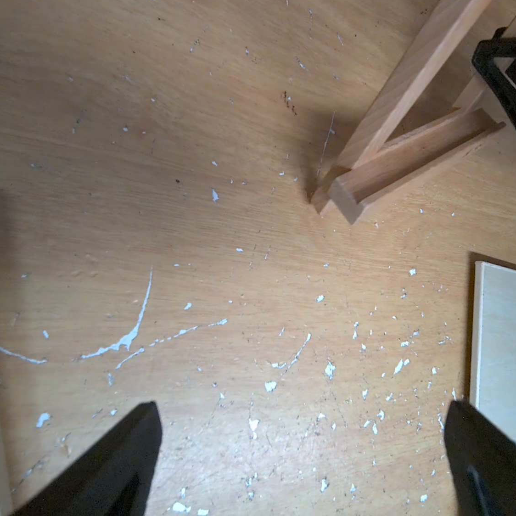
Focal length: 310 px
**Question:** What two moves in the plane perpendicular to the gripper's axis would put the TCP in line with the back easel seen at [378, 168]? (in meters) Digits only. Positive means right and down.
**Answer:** [0.056, -0.036]

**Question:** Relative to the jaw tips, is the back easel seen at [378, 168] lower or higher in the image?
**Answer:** higher

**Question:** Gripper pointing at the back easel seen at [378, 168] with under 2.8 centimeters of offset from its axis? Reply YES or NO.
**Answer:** NO

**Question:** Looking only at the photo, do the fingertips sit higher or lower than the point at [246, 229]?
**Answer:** lower

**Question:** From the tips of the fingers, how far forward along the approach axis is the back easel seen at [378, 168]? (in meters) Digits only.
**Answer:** 0.144

